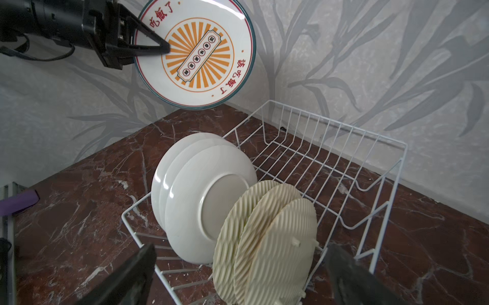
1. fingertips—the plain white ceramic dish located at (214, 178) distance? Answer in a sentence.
The distance from the fingertips to the plain white ceramic dish located at (214, 178) is 18.6 cm.
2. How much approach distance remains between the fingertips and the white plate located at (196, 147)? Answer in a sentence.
Ignoring sideways offset, the white plate located at (196, 147) is ahead of the fingertips along the tool axis by 19.8 cm.
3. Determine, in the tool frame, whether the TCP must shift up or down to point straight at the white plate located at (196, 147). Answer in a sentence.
In the end effector's frame, pointing straight at the white plate located at (196, 147) requires the gripper to move down.
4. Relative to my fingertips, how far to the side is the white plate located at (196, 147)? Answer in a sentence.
I need to move sideways to line up with the white plate located at (196, 147), and the move is 7.4 cm left.
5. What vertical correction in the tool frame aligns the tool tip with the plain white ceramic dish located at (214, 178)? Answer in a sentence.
In the end effector's frame, the vertical correction needed to align with the plain white ceramic dish located at (214, 178) is 6.9 cm down.
